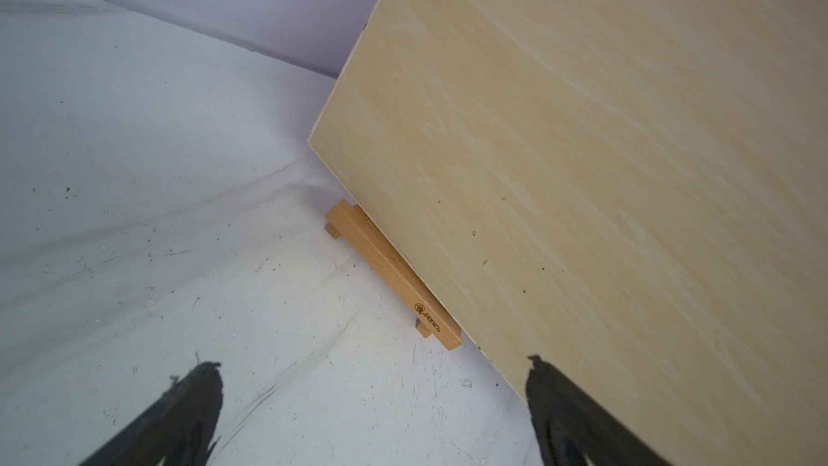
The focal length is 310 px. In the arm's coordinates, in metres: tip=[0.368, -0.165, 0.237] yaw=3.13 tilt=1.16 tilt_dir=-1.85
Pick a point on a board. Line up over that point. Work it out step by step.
Board: at (572, 129)
Going straight down, the gripper lands at: (240, 415)
Gap right in the picture ≈ 0.123 m
Gap up in the picture ≈ 0.139 m
Picture right, in the arm's axes = (cos(yaw), sin(yaw)) = (cos(3.13), sin(3.13)) = (-1.000, 0.012)
Picture up, in the arm's axes = (-sin(yaw), cos(yaw)) = (-0.012, -1.000)
Move = gap right × picture right + gap up × picture up = 0.123 × (-1.000, 0.012) + 0.139 × (-0.012, -1.000) = (-0.125, -0.138) m
Target = tip + move = (0.368, -0.165) + (-0.125, -0.138) = (0.243, -0.303) m
Distance to move = √((-0.125)² + (-0.138)²) = 0.186 m
Lined up already (within 0.02 m)? 0.186 ≥ 0.02, so no
